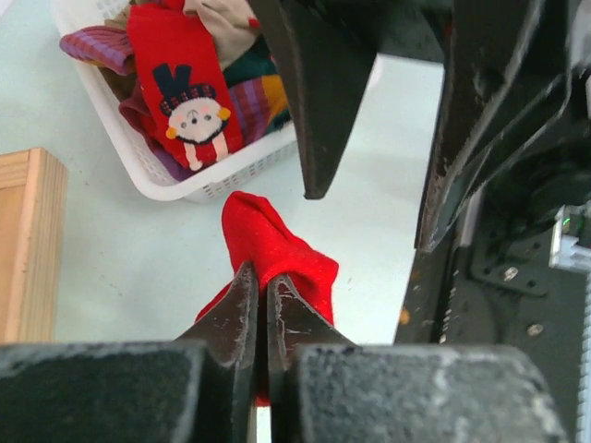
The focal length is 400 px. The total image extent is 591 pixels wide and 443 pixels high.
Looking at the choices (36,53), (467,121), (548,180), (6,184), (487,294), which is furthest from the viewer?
(36,53)

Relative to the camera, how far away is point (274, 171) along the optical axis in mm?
463

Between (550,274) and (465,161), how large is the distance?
32.5 centimetres

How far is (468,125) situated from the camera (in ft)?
0.423

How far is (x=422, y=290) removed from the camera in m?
0.409

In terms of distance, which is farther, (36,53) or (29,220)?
(36,53)

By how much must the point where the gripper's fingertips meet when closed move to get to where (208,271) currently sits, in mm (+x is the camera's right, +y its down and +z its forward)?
(-83, 36, 273)

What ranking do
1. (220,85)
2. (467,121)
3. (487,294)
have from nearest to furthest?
(467,121)
(220,85)
(487,294)

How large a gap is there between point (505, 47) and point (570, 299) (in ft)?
1.193

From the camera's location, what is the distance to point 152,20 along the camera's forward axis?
37.8cm

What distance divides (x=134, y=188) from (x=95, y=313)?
0.495 ft

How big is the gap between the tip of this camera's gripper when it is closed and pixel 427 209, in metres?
0.067

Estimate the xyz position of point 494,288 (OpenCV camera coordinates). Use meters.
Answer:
(0.191, 0.065, 0.394)

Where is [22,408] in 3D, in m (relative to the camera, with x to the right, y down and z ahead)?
(-0.022, 0.015, 0.030)

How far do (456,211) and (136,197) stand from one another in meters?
0.391

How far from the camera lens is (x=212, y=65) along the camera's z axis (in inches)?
14.41

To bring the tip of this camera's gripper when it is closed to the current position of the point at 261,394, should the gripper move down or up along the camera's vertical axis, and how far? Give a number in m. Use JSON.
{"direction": "down", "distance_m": 0.022}

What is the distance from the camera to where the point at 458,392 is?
0.107 ft

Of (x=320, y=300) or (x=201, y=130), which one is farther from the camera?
(x=201, y=130)

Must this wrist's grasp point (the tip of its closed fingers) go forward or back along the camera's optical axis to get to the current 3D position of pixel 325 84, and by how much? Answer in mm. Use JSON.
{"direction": "forward", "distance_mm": 28}

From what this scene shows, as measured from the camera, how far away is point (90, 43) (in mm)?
369

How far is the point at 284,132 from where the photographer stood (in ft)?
1.168

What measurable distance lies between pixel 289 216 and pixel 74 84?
0.374m

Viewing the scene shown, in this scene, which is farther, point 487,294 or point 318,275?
point 487,294

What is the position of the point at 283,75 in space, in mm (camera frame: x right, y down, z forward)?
(-5, -63, 170)

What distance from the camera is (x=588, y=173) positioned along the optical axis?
0.309 meters

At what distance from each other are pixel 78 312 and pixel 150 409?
1.482 ft
